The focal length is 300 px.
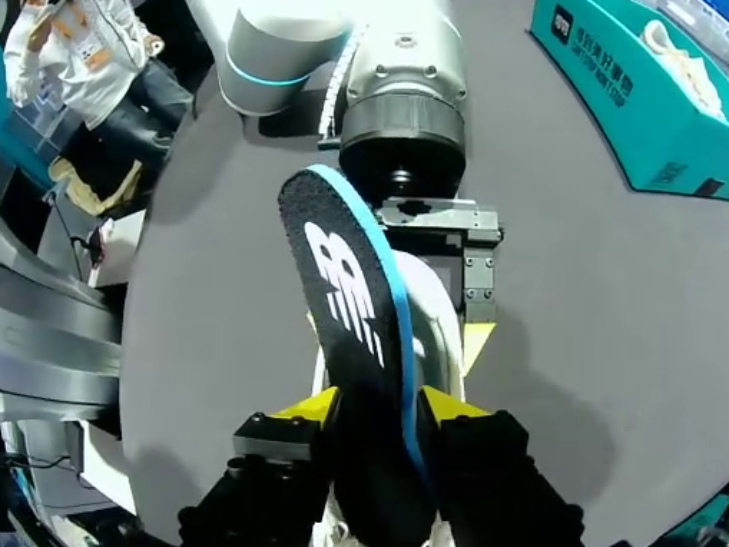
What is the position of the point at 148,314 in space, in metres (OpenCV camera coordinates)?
(-0.256, 0.046, 0.290)

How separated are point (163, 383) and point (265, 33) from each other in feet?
1.127

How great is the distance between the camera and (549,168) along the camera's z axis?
0.844ft

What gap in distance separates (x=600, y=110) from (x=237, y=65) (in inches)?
16.16

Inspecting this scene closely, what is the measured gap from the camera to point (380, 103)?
0.423 ft

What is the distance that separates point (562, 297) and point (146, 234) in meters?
0.481

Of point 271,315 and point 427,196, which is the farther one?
point 271,315

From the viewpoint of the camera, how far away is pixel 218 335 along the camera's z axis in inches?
10.37

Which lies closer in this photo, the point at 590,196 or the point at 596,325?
the point at 596,325

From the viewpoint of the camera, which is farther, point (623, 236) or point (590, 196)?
point (590, 196)

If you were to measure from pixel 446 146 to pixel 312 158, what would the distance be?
8.49 inches

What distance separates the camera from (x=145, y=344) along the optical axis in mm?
278

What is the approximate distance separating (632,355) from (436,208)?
0.727 feet

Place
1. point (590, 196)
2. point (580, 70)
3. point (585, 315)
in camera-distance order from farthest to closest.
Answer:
point (580, 70) > point (590, 196) > point (585, 315)

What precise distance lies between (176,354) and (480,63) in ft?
1.720

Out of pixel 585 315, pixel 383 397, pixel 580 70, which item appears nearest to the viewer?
pixel 383 397

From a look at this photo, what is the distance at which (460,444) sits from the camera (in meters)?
0.074

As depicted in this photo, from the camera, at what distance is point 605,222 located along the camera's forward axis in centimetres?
22.7

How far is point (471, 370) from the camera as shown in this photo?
0.213 meters

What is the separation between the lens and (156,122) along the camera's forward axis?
0.940 metres

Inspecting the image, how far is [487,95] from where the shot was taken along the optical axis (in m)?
0.305

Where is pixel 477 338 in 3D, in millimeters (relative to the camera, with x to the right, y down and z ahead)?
(71, 41, 179)

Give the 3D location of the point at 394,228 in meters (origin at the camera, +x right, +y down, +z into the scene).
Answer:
(0.019, -0.029, 0.191)
